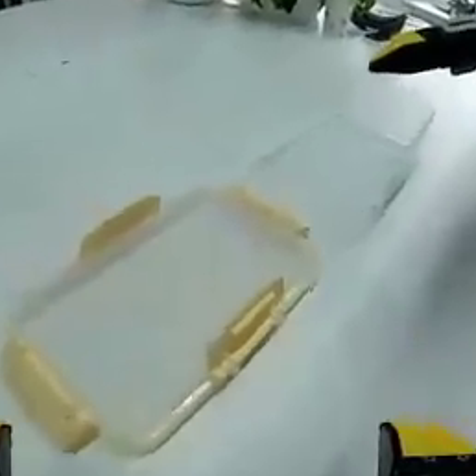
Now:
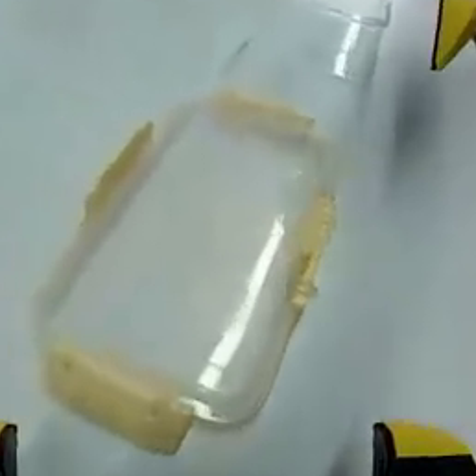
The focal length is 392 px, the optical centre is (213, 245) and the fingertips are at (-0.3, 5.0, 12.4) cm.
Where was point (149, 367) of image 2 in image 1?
[80, 386]
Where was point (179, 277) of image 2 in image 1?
[134, 327]
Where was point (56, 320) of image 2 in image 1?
[23, 326]
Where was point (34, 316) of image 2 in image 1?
[9, 317]
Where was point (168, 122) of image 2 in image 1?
[178, 201]
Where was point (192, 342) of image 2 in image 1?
[122, 381]
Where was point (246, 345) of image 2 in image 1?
[164, 396]
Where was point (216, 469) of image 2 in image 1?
out of view
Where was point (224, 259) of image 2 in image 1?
[175, 324]
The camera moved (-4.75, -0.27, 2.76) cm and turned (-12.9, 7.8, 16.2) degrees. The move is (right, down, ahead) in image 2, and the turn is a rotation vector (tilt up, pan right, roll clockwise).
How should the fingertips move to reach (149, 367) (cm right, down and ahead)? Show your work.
Match in image 1: (80, 386)
Lens distortion: noticeable, but triangulation still works here
Without the rotation = (80, 386) rotated by (12.9, -7.8, -16.2) degrees = (61, 335)
Parallax in x = 61 - 149 = -88 px
Pixels from centre = 61 - 213 = -152 px
Depth = (focal length · move right - pixels from centre · move ahead) / parallax = (392 · (-4.75) - (-152) · 2.76) / (-88) = (-1862 - (-419.52)) / (-88) = -1442.48 / (-88) = 16.4 cm
Right of the camera ≈ -2.8 cm
Down from the camera ≈ 5.3 cm
Offset = (right, down, depth) - fingertips = (-2.8, 5.3, 16.4) - (-0.3, 5.0, 12.4) = (-2.5, 0.3, 4.0) cm
If I closed now, would that point be between the fingertips? no
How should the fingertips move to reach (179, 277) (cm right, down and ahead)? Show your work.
Match in image 1: (134, 327)
Lens distortion: small
Without the rotation = (134, 327) rotated by (12.9, -7.8, -16.2) degrees = (94, 266)
Parallax in x = 94 - 179 = -85 px
Pixels from centre = 94 - 213 = -119 px
Depth = (focal length · move right - pixels from centre · move ahead) / parallax = (392 · (-4.75) - (-119) · 2.76) / (-85) = (-1862 - (-328.44)) / (-85) = -1533.56 / (-85) = 18.0 cm
Right of the camera = (x - centre x) · depth / focal length = (179 - 213) · 18.0 / 392 = -1.6 cm
Down from the camera = (y - centre y) · depth / focal length = (277 - 245) · 18.0 / 392 = 1.5 cm
Offset = (right, down, depth) - fingertips = (-1.6, 1.5, 18.0) - (-0.3, 5.0, 12.4) = (-1.3, -3.5, 5.6) cm
If I closed now, would that point be between the fingertips? no
